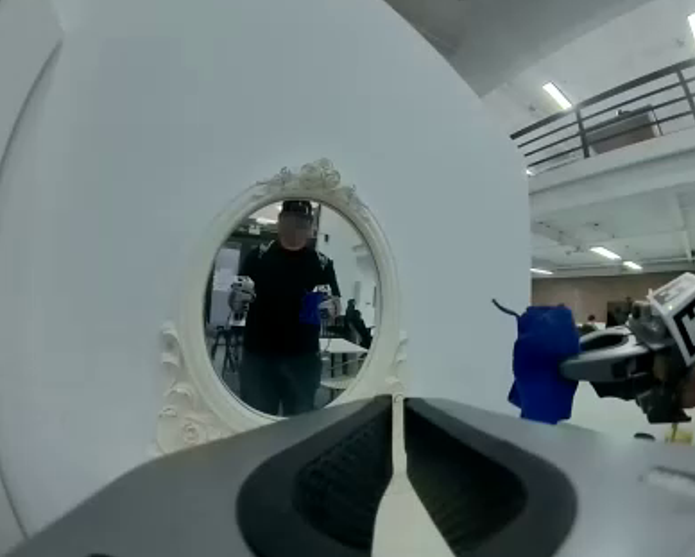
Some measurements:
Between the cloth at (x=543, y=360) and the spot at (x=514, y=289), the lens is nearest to the cloth at (x=543, y=360).
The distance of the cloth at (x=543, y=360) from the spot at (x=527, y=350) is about 2.2 centimeters.
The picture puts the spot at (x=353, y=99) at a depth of 74.8 centimeters.
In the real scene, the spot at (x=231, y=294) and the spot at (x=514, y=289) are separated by 107.4 centimeters, point to point.
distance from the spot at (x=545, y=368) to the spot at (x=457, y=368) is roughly 67.7 centimeters
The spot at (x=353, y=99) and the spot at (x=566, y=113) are 320.1 centimeters apart.
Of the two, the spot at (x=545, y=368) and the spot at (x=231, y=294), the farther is the spot at (x=231, y=294).
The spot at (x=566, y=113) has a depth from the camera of 219.4 centimeters.
